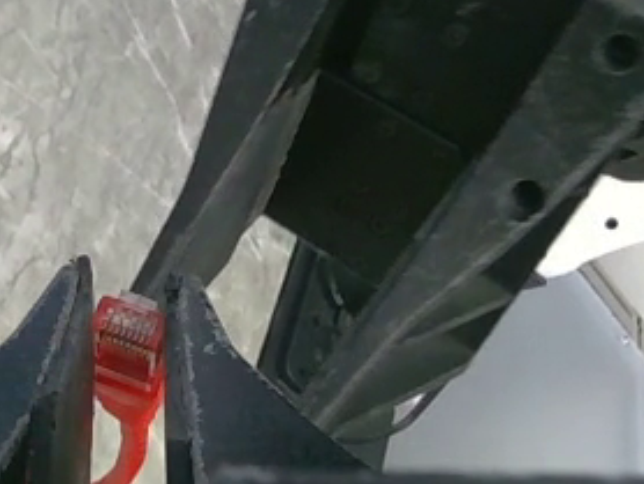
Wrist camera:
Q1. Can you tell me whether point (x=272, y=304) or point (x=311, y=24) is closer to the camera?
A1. point (x=311, y=24)

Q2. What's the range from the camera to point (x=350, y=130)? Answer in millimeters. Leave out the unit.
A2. 225

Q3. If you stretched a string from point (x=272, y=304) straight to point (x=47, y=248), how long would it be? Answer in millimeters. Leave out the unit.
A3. 174

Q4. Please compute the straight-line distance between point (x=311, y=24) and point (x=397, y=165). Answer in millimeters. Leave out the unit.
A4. 46

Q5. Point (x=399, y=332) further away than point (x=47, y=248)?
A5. No.

